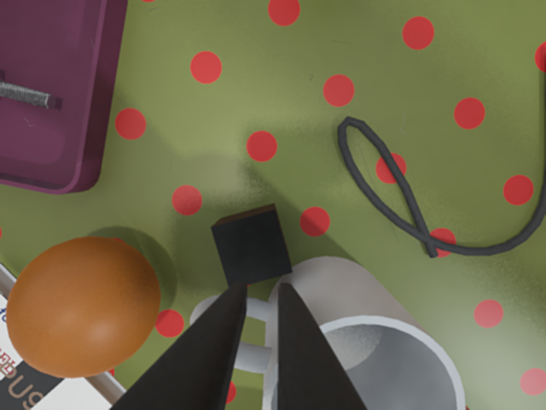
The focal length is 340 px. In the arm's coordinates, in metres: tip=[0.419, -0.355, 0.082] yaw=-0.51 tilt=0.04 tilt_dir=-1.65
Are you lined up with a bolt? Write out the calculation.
Bolt: at (26, 95)
Going straight down, the gripper lands at: (264, 275)
Gap right in the image ≈ -0.126 m
Gap up in the image ≈ 0.088 m
Image right, in the arm's axes = (cos(yaw), sin(yaw)) = (cos(-0.51), sin(-0.51)) = (0.873, -0.488)
Image up, in the arm's axes = (-sin(yaw), cos(yaw)) = (0.488, 0.873)
Move = gap right · image right + gap up · image up = -0.126 · (0.873, -0.488) + 0.088 · (0.488, 0.873) = (-0.067, 0.138) m
New position = tip + move = (0.419, -0.355) + (-0.067, 0.138) = (0.352, -0.217) m
Distance to move = √((-0.067)² + 0.138²) = 0.153 m
Lined up (within 0.02 m)? 0.153 ≥ 0.02, so no
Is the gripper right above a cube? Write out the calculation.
Cube: at (252, 245)
Going straight down, the gripper lands at: (264, 275)
Gap right in the image ≈ -0.007 m
Gap up in the image ≈ 0.016 m
Image right, in the arm's axes = (cos(yaw), sin(yaw)) = (cos(-0.51), sin(-0.51)) = (0.873, -0.488)
Image up, in the arm's axes = (-sin(yaw), cos(yaw)) = (0.488, 0.873)
Move = gap right · image right + gap up · image up = -0.007 · (0.873, -0.488) + 0.016 · (0.488, 0.873) = (0.002, 0.017) m
New position = tip + move = (0.419, -0.355) + (0.002, 0.017) = (0.421, -0.338) m
Distance to move = √(0.002² + 0.017²) = 0.017 m
Lined up (within 0.02 m)? 0.017 < 0.02, so yes
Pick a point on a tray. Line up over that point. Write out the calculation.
Tray: at (60, 69)
Going straight down, the gripper lands at: (264, 275)
Gap right in the image ≈ -0.116 m
Gap up in the image ≈ 0.105 m
Image right, in the arm's axes = (cos(yaw), sin(yaw)) = (cos(-0.51), sin(-0.51)) = (0.873, -0.488)
Image up, in the arm's axes = (-sin(yaw), cos(yaw)) = (0.488, 0.873)
Move = gap right · image right + gap up · image up = -0.116 · (0.873, -0.488) + 0.105 · (0.488, 0.873) = (-0.050, 0.148) m
New position = tip + move = (0.419, -0.355) + (-0.050, 0.148) = (0.369, -0.207) m
Distance to move = √((-0.050)² + 0.148²) = 0.156 m
Lined up before moving (within 0.02 m)? 0.156 ≥ 0.02, so no
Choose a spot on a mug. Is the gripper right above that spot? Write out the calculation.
Mug: at (361, 348)
Going straight down, the gripper lands at: (264, 275)
Gap right in the image ≈ 0.058 m
Gap up in the image ≈ -0.052 m
Image right, in the arm's axes = (cos(yaw), sin(yaw)) = (cos(-0.51), sin(-0.51)) = (0.873, -0.488)
Image up, in the arm's axes = (-sin(yaw), cos(yaw)) = (0.488, 0.873)
Move = gap right · image right + gap up · image up = 0.058 · (0.873, -0.488) + (-0.052) · (0.488, 0.873) = (0.025, -0.074) m
New position = tip + move = (0.419, -0.355) + (0.025, -0.074) = (0.444, -0.429) m
Distance to move = √(0.025² + (-0.074)²) = 0.078 m
Lined up (within 0.02 m)? 0.078 ≥ 0.02, so no
